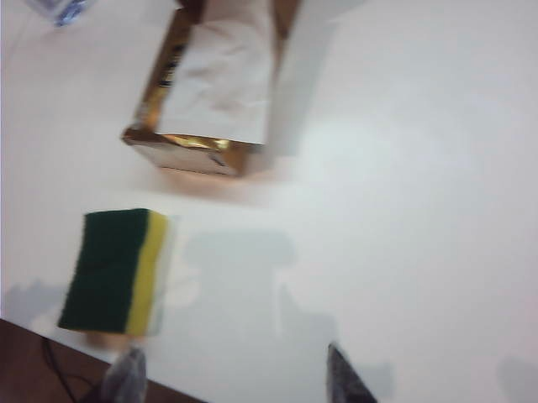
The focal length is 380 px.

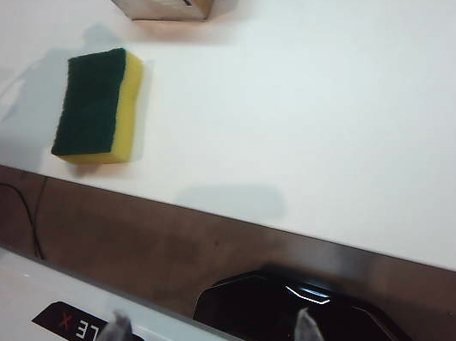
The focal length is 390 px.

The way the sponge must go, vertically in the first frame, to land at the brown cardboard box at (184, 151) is up.
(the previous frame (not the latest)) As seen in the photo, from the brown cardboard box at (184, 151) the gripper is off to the right.
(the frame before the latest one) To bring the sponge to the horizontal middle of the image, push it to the right.
